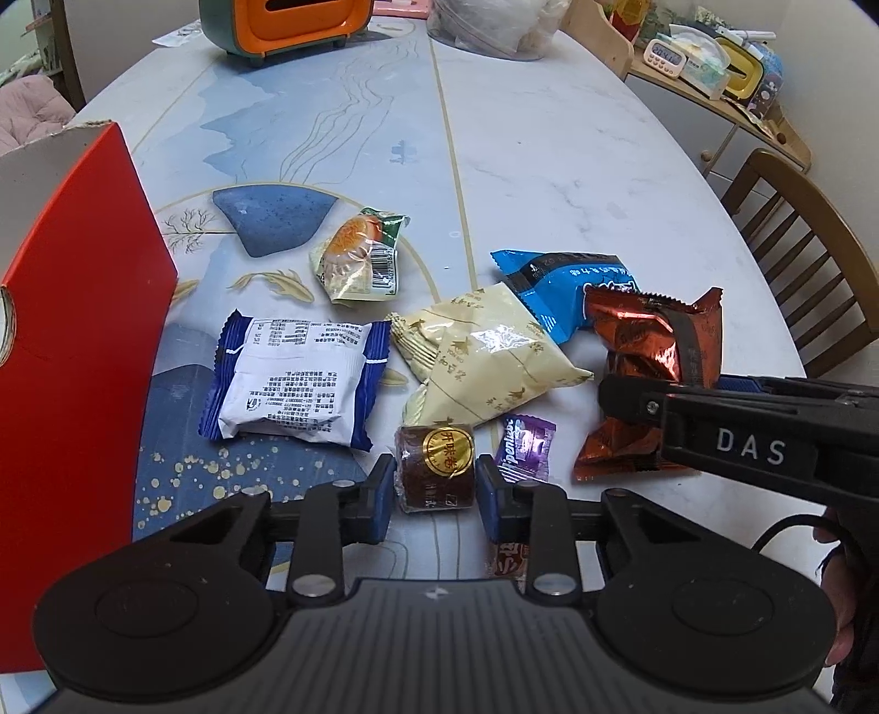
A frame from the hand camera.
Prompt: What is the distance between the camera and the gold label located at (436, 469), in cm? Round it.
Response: 15

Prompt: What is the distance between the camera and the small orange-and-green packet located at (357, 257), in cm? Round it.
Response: 18

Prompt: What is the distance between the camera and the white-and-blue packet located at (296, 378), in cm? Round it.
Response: 17

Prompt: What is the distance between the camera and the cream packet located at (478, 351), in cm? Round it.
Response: 17

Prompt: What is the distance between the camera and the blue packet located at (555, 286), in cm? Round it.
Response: 20

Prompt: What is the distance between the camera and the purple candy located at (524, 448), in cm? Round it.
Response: 18

